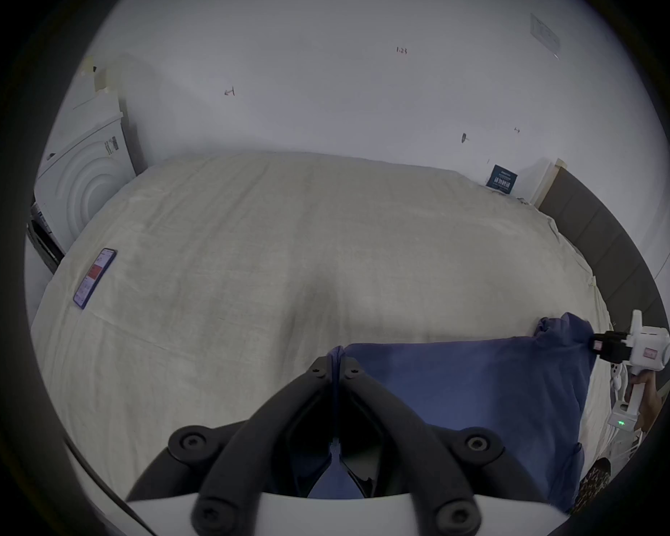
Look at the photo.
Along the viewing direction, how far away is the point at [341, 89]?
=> Around 56.9 cm.
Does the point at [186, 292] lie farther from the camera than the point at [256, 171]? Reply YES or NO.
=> NO.
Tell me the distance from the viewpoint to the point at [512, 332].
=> Around 26.8 cm.
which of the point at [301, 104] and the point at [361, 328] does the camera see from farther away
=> The point at [301, 104].
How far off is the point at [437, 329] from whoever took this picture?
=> Around 26.8 cm.
